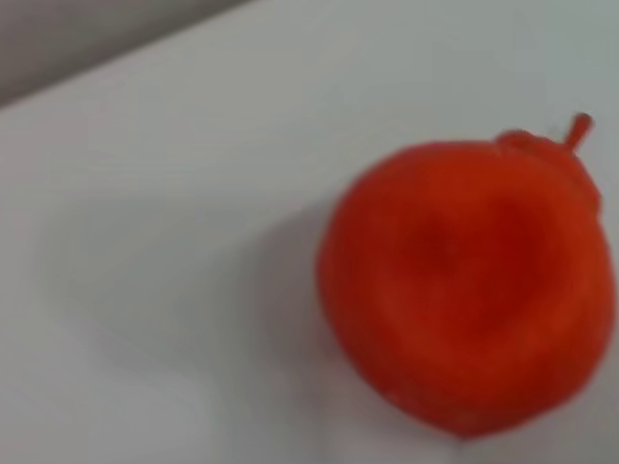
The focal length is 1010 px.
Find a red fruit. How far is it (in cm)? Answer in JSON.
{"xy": [466, 281], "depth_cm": 26.4}
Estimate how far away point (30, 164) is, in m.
0.31
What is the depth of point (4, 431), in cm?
28.5
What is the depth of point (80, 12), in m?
0.34
